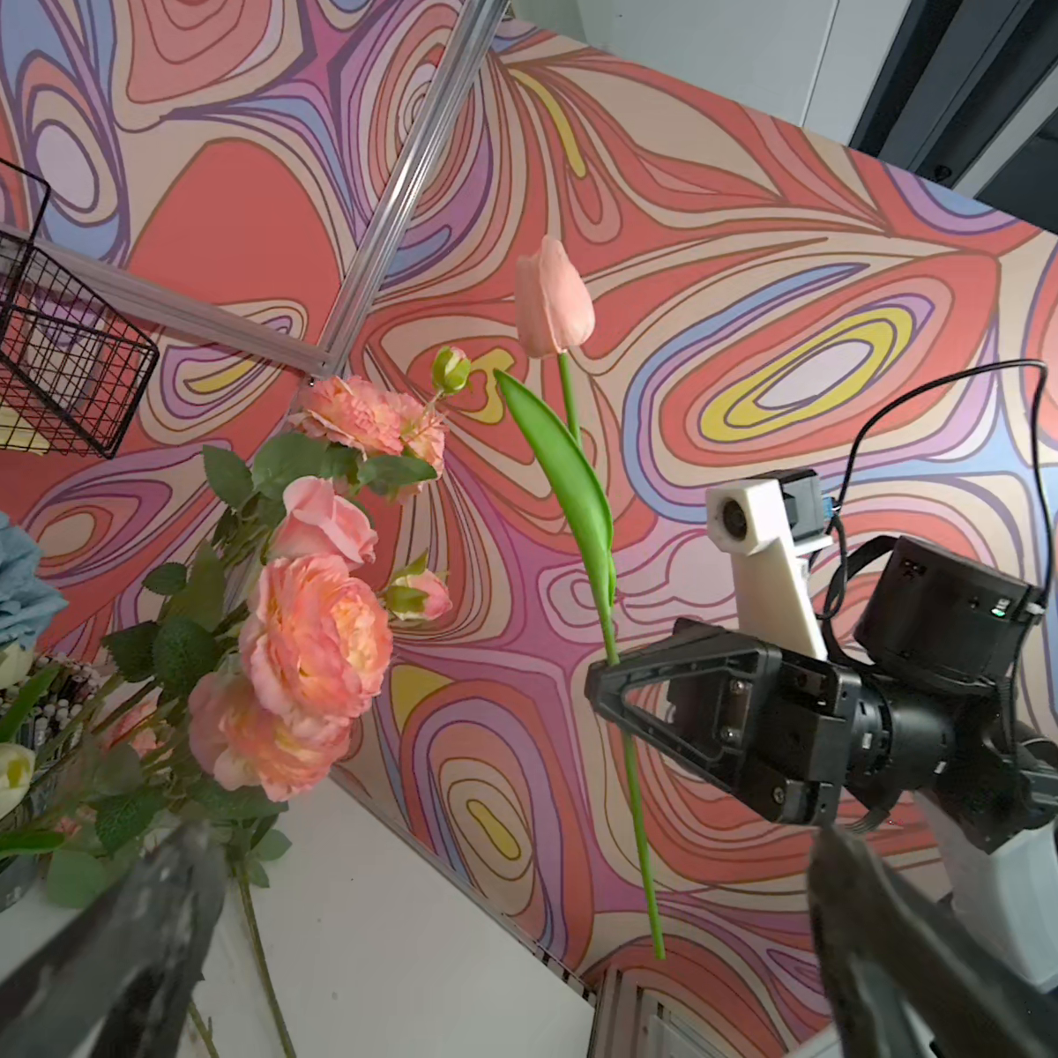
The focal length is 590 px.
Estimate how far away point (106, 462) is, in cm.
65.7
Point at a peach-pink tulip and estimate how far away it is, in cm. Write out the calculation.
Position in the image: (555, 302)
Endpoints: (516, 308), (583, 283)
Size in pixels = √((583 − 516)² + (308 − 283)²) = 72 px
True size ≈ 3.1 cm
Depth = focal length × true size ÷ size in pixels = 590 × 3.1 ÷ 72 = 25.4 cm
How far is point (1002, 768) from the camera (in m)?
0.31
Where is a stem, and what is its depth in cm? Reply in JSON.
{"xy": [279, 1004], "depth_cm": 52.4}
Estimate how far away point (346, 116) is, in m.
0.70
